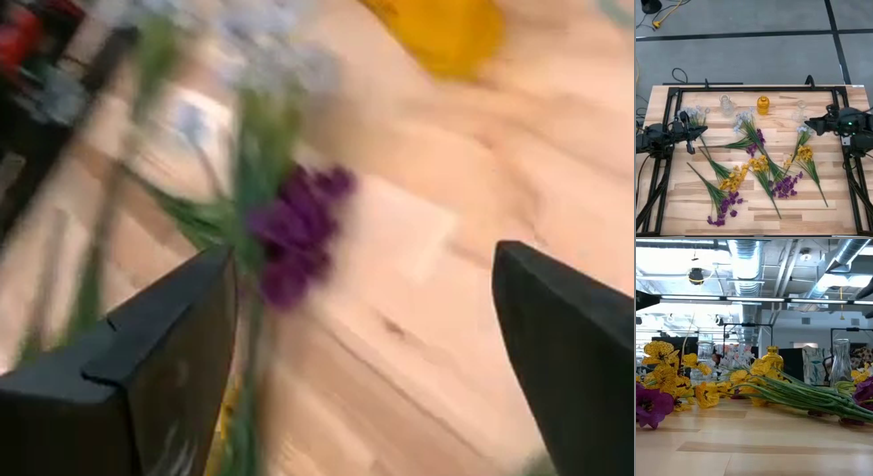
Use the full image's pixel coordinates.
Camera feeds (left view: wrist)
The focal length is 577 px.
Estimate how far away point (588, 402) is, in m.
0.075
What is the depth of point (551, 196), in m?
0.288
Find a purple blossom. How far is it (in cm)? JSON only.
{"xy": [298, 229], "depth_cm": 36.8}
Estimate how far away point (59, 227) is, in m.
0.587
